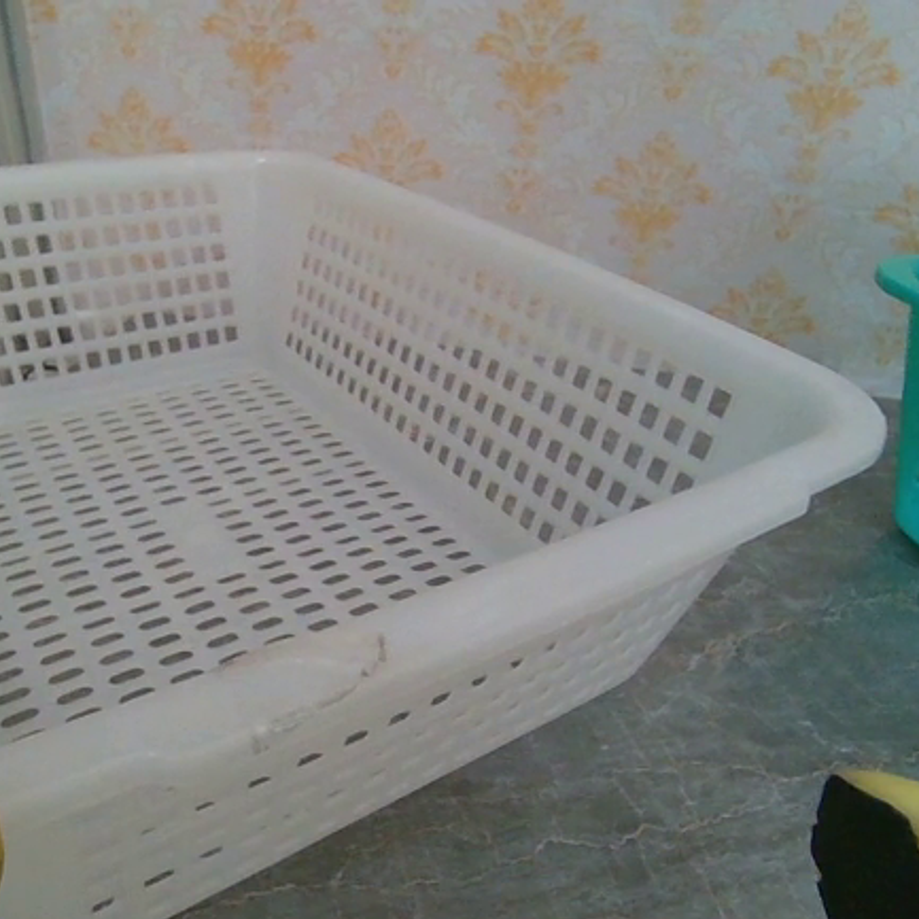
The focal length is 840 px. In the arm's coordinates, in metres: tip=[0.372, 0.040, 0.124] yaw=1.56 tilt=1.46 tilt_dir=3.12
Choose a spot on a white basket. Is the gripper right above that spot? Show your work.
White basket: pixel (85, 434)
Where the gripper would land: below the picture
Error right in the picture ≈ -0.136 m
Error up in the picture ≈ 0.277 m
Picture right, in the arm's axes = (cos(yaw), sin(yaw)) = (cos(1.56), sin(1.56)) = (0.011, 1.000)
Picture up, in the arm's axes = (-sin(yaw), cos(yaw)) = (-1.000, 0.011)
Move = error right × picture right + error up × picture up = -0.136 × (0.011, 1.000) + 0.277 × (-1.000, 0.011) = (-0.278, -0.133) m
Target = tip + move = (0.372, 0.040) + (-0.278, -0.133) = (0.094, -0.093) m
Length of the move = √((-0.278)² + (-0.133)²) = 0.308 m
Lined up (within 0.02 m)? 0.308 ≥ 0.02, so no
